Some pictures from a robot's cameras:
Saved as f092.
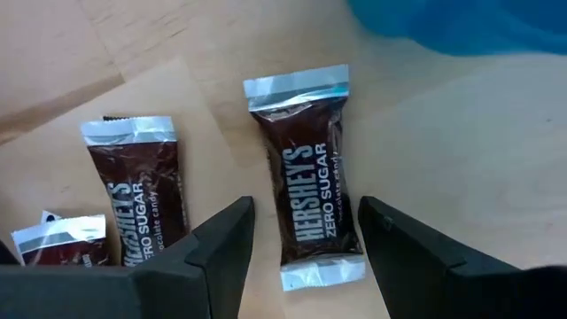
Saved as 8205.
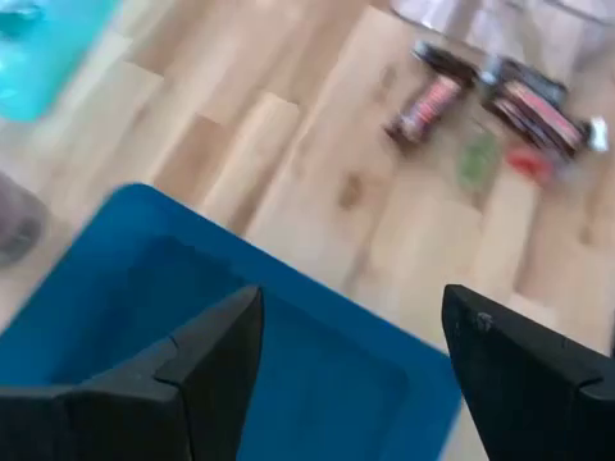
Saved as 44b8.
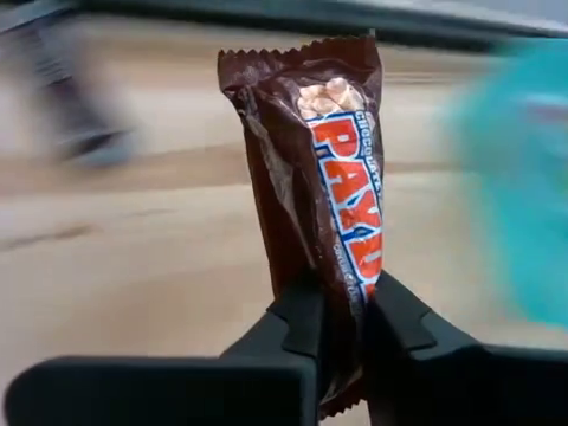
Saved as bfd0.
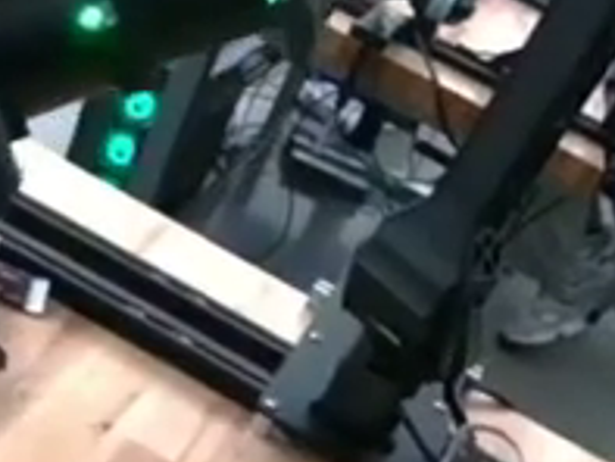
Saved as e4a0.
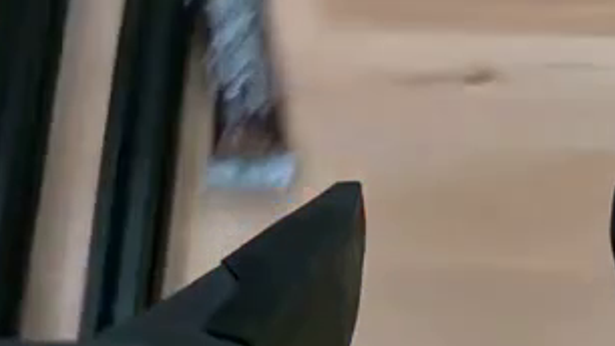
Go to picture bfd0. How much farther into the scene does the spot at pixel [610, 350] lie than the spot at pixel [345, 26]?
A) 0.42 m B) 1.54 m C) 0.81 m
B
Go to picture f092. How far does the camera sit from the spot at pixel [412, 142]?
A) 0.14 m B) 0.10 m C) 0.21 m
B
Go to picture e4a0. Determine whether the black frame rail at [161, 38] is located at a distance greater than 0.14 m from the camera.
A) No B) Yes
B
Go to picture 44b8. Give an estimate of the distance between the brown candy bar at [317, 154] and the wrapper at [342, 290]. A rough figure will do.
0.03 m
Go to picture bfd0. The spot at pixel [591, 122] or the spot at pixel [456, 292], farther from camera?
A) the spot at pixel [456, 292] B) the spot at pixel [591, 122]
B
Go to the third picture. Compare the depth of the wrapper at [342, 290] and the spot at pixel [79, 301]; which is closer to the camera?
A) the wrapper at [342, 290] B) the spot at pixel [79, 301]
A
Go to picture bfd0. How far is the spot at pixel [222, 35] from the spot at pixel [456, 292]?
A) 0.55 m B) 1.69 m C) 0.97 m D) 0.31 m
D
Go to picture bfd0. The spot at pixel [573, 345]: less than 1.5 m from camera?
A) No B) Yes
A
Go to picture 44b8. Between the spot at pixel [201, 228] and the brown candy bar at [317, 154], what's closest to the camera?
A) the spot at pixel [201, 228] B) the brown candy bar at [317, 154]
B
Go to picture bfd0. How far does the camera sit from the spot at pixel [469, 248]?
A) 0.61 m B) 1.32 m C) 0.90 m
A
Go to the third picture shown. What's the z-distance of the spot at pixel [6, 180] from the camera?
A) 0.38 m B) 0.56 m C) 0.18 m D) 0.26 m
C
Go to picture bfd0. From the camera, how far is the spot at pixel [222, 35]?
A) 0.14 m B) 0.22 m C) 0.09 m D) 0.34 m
D
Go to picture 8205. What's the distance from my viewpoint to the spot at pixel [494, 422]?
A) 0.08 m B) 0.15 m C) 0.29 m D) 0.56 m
A
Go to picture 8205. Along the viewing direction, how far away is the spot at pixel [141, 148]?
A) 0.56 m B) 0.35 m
B
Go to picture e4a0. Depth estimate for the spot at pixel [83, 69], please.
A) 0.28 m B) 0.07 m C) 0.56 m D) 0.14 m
A
